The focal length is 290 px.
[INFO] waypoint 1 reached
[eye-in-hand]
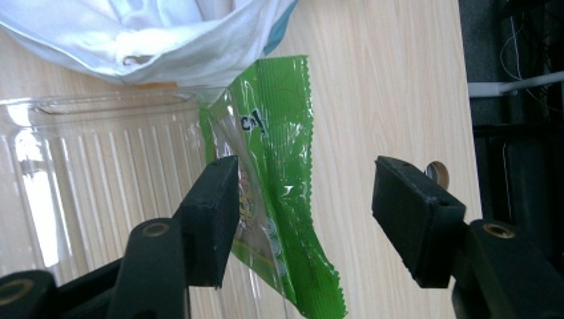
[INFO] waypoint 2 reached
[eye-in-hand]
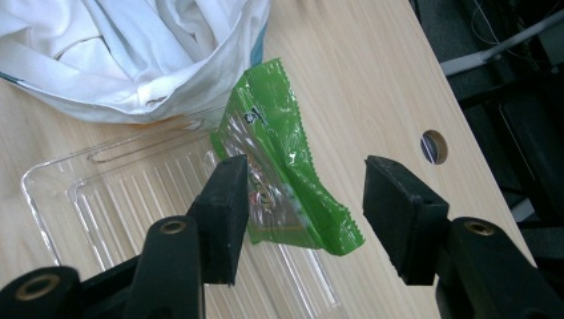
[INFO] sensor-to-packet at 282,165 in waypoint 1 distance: 12 centimetres
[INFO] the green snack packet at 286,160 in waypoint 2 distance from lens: 16 centimetres
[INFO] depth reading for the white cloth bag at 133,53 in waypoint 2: 27 centimetres
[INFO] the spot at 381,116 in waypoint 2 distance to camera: 38 centimetres
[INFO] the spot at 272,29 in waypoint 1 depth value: 21 centimetres
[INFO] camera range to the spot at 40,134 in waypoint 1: 21 centimetres
